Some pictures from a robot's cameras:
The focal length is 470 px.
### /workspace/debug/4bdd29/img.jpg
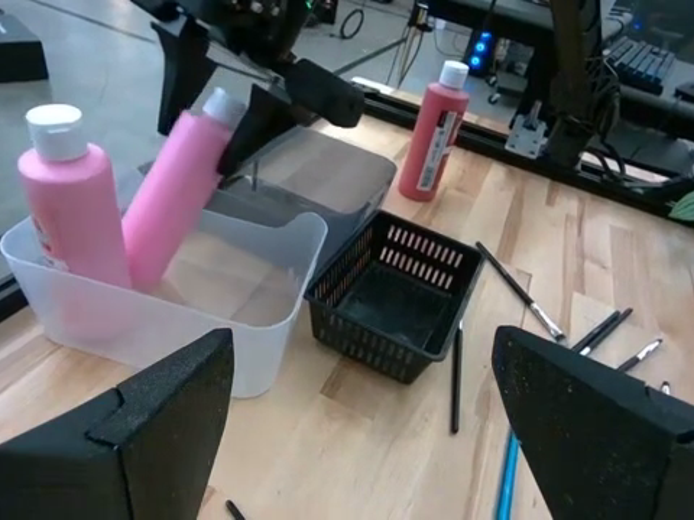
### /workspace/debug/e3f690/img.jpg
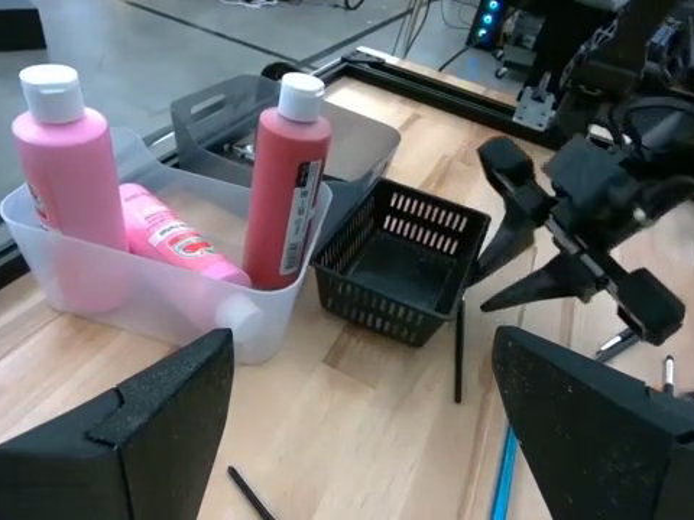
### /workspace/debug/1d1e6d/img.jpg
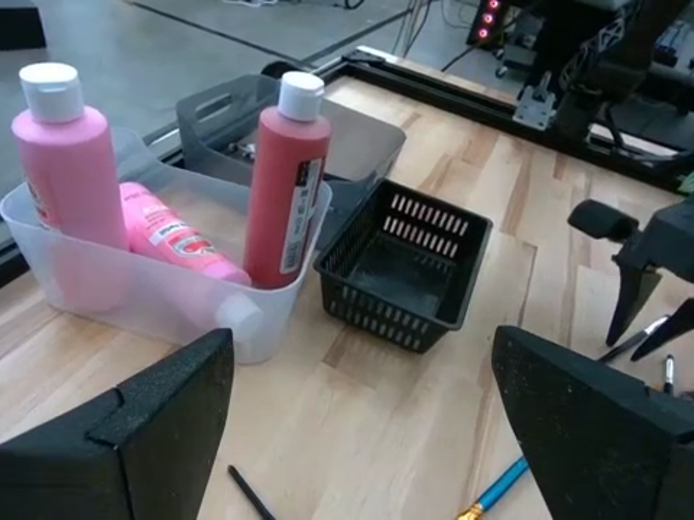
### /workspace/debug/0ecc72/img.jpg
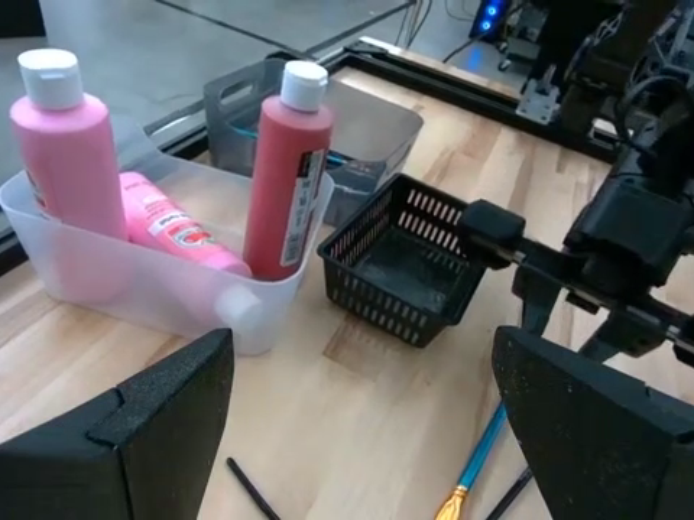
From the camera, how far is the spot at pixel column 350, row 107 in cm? 51.6 cm
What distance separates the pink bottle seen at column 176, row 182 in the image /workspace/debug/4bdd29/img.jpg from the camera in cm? 33.7 cm
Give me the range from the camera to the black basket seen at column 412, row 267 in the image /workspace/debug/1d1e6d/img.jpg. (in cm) 43.4 cm
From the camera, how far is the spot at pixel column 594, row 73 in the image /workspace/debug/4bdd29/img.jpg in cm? 63.5 cm
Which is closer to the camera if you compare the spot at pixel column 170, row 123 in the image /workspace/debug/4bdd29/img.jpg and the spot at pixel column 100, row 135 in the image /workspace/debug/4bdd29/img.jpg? The spot at pixel column 170, row 123 in the image /workspace/debug/4bdd29/img.jpg
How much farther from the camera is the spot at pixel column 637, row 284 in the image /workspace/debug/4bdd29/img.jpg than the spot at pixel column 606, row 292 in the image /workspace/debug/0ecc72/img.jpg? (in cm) 27.0 cm
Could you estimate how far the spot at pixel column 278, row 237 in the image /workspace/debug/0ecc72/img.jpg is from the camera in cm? 33.5 cm
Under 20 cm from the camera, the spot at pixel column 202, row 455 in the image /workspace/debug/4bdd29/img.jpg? Yes
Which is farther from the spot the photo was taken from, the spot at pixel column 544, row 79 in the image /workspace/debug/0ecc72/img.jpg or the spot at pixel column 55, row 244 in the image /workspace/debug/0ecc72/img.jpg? The spot at pixel column 544, row 79 in the image /workspace/debug/0ecc72/img.jpg
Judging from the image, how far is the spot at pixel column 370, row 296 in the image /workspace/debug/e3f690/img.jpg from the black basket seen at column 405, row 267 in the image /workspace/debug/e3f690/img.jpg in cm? 11.9 cm
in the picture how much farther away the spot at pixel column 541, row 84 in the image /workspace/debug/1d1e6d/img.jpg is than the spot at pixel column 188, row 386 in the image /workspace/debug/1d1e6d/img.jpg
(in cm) 69.7 cm
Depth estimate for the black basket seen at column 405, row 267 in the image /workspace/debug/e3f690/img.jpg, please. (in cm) 44.1 cm
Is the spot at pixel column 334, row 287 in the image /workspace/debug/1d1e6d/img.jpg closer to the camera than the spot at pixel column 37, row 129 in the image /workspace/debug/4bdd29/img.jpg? No
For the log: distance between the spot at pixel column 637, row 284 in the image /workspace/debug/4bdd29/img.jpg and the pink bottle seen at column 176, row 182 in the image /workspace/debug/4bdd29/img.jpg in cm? 51.1 cm
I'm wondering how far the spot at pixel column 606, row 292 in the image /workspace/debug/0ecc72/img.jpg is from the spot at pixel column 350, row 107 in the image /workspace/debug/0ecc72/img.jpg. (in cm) 33.4 cm
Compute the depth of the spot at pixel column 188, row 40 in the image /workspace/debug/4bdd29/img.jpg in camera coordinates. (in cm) 33.4 cm
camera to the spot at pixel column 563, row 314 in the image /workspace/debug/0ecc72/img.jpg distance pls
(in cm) 42.1 cm
